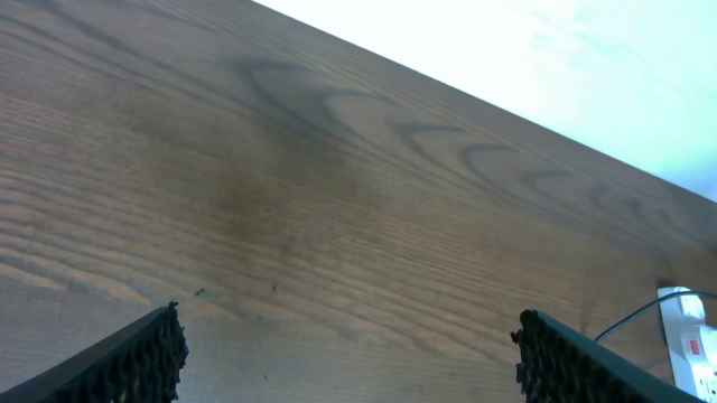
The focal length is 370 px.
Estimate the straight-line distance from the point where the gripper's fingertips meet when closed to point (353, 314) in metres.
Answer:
0.267

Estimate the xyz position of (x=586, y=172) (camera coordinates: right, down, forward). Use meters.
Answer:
(0.354, -0.046, 0.569)

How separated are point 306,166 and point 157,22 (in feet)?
0.694

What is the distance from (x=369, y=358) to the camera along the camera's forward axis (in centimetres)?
34.3

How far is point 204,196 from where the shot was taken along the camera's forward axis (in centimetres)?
33.3

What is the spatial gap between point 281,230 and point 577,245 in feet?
1.352

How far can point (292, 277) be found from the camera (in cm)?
34.1

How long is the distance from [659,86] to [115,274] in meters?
0.641

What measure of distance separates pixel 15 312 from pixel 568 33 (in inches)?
22.70

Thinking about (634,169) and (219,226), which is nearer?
(219,226)

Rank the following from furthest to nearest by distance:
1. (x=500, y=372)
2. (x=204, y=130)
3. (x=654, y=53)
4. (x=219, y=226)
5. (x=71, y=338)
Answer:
(x=654, y=53) > (x=500, y=372) > (x=204, y=130) > (x=219, y=226) > (x=71, y=338)

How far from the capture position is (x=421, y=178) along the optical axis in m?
0.438

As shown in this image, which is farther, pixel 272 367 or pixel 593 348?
pixel 272 367

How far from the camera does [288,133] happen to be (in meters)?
0.387

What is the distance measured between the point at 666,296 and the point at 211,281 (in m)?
0.612

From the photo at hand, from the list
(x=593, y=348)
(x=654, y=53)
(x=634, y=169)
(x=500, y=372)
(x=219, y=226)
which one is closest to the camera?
(x=593, y=348)

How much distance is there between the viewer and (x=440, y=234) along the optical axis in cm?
42.2

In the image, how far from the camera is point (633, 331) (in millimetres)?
495

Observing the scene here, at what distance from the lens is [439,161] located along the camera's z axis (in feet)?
1.500

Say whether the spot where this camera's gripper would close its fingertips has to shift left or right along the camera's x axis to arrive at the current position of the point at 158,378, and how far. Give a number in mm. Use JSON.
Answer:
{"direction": "left", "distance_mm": 48}

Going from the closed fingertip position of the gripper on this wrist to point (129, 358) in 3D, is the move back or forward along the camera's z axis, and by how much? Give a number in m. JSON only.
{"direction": "back", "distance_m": 0.019}

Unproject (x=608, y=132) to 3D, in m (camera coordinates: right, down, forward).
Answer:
(0.383, -0.108, 0.559)

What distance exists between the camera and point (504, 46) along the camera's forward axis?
1.448 feet

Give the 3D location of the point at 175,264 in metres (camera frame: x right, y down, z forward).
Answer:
(-0.157, 0.053, 0.306)

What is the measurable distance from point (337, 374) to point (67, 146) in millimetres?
305

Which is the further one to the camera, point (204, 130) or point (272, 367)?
point (204, 130)

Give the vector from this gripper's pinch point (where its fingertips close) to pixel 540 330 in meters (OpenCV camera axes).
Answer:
(0.046, -0.001, -0.003)
